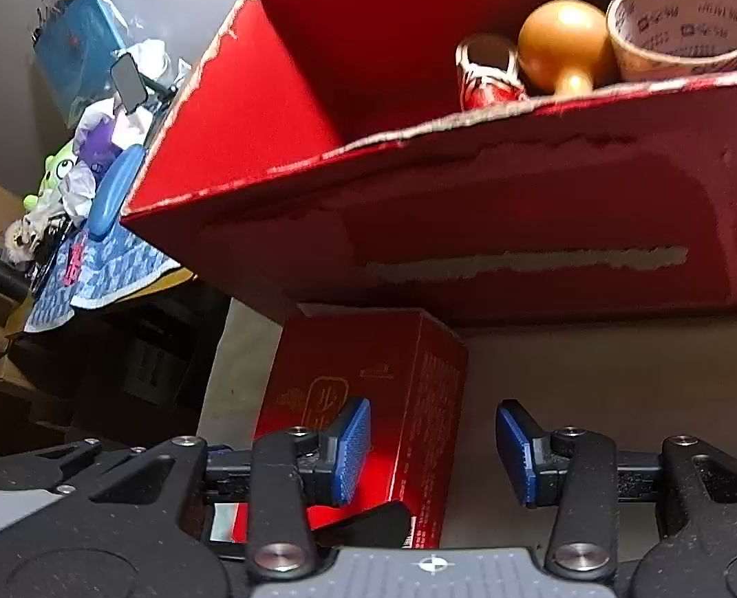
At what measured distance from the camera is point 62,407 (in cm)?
103.2

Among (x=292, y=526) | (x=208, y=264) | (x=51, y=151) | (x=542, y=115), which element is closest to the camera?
(x=292, y=526)

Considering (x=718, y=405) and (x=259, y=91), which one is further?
(x=259, y=91)

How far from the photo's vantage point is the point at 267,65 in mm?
296

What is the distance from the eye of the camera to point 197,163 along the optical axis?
0.839 ft

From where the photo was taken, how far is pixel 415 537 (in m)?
0.193

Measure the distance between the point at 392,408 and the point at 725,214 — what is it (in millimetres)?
134

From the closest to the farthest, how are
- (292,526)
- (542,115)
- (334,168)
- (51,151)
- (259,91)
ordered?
1. (292,526)
2. (542,115)
3. (334,168)
4. (259,91)
5. (51,151)

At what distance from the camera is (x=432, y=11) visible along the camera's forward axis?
0.265 meters

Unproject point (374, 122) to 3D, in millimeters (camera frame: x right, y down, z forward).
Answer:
(2, -121, 340)

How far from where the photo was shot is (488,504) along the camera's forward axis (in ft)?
0.655

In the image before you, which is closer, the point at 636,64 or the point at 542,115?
the point at 542,115

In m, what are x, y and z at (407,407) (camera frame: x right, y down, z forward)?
(0.014, 0.041, 0.190)

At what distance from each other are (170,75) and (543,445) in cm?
78.7

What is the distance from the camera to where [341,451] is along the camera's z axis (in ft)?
0.346

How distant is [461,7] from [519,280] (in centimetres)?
17.9

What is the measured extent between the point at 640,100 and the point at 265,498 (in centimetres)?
10.1

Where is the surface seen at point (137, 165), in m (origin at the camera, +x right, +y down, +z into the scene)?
(-0.313, -0.174, 0.625)

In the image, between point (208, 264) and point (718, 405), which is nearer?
point (718, 405)

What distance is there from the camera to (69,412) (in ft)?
3.411

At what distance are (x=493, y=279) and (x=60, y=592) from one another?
161 mm

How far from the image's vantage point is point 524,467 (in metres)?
0.094

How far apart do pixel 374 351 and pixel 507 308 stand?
0.056 meters
